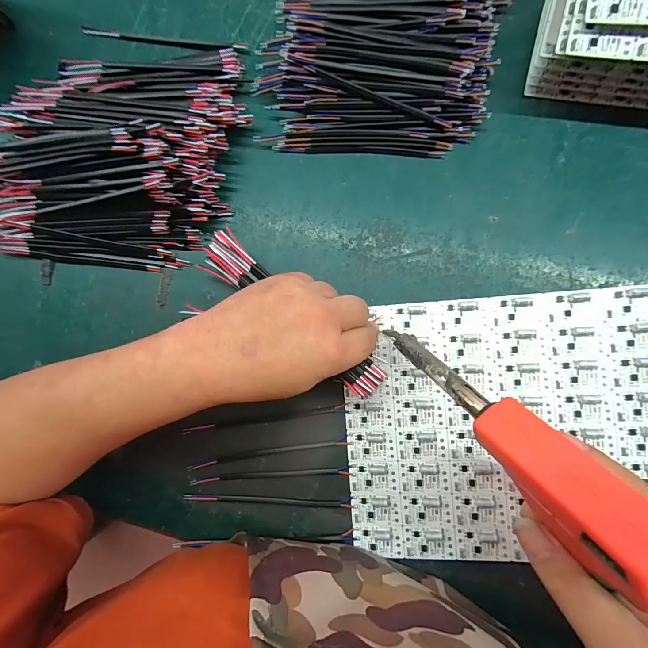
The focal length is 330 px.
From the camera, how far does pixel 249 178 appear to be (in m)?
0.31

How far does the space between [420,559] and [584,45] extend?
389 mm

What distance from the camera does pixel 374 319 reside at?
282 millimetres

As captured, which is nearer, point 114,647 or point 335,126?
point 114,647

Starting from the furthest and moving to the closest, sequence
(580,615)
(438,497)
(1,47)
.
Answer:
1. (1,47)
2. (438,497)
3. (580,615)

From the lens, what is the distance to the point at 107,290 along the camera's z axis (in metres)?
0.31

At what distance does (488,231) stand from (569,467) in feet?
0.63

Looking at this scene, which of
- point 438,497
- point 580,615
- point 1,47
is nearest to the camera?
point 580,615

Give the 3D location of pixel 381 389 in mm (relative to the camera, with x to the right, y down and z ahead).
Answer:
(48, 55, 278)

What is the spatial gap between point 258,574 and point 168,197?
277 millimetres

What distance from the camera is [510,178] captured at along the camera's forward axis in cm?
27.7

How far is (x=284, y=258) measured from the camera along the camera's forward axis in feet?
0.97

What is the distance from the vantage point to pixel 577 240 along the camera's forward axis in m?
0.27

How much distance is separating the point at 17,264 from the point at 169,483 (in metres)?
0.27

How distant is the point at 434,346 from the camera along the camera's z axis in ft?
0.90

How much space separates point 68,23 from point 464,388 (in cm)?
51.0

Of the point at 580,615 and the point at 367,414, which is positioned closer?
the point at 580,615

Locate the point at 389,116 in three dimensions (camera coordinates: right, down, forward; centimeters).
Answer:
(5.4, -17.2, 28.2)

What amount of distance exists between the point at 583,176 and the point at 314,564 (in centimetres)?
34.3

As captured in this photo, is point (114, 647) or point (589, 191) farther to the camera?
point (589, 191)

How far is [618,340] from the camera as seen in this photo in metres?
0.26

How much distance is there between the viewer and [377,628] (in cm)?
16.8

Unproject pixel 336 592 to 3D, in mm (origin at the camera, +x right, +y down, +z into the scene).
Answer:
(7, 153, 188)
